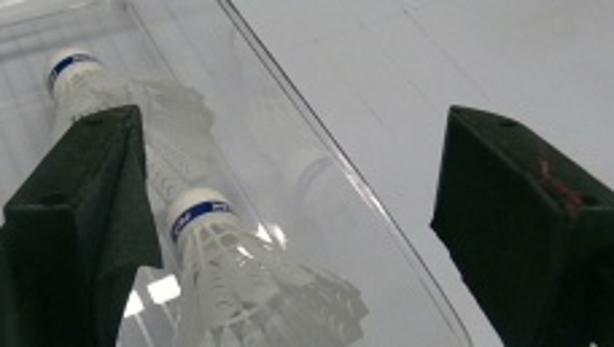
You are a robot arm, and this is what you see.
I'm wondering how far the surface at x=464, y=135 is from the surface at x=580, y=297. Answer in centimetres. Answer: About 3.3 cm.
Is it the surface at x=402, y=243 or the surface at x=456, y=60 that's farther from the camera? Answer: The surface at x=456, y=60.
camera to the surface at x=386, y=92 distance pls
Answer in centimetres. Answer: About 29.6 cm.
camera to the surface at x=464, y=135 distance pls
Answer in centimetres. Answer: About 10.5 cm.
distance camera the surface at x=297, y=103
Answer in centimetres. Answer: About 17.8 cm.
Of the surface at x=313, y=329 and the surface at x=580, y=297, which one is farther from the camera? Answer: The surface at x=313, y=329.
